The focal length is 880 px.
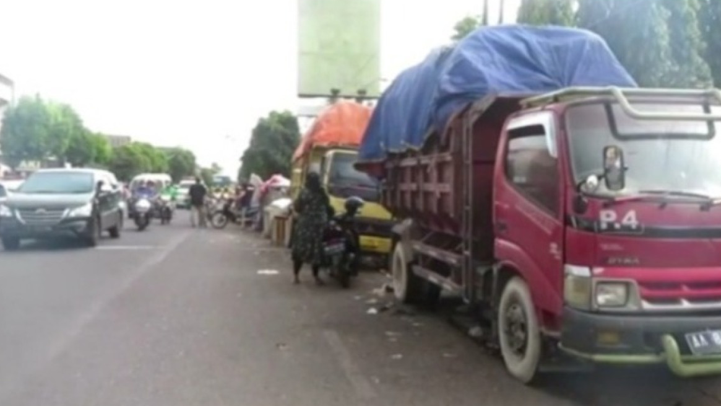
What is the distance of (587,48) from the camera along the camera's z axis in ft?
27.8

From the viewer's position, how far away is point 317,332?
9030mm

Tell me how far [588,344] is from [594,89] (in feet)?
6.05

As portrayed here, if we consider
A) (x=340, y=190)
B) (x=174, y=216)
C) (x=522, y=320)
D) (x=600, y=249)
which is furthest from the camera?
(x=174, y=216)

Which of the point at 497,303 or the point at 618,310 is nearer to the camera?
the point at 618,310

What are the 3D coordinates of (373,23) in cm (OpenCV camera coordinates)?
(46, -638, 3129)

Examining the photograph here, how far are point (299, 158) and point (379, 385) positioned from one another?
46.0ft

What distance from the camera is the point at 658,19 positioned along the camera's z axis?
14.7m

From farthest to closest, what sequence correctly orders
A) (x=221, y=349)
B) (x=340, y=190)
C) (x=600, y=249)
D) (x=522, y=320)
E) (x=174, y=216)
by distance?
(x=174, y=216), (x=340, y=190), (x=221, y=349), (x=522, y=320), (x=600, y=249)

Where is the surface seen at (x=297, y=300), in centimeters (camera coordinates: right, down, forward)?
(-82, 127, 1136)

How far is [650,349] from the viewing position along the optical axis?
5784 millimetres

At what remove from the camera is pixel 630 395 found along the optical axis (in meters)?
6.44

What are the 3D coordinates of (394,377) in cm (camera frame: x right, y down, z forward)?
(27, 140, 700)

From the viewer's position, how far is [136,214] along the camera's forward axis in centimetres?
2693

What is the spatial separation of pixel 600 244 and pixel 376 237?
9302 mm

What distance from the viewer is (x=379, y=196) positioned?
502 inches

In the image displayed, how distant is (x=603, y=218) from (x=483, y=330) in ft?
11.0

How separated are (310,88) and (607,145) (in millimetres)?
26400

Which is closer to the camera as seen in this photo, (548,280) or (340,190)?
(548,280)

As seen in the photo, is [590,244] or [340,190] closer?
[590,244]

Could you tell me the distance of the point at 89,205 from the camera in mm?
19192

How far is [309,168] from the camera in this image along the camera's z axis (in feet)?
60.2

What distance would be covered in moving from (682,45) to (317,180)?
6.86 metres
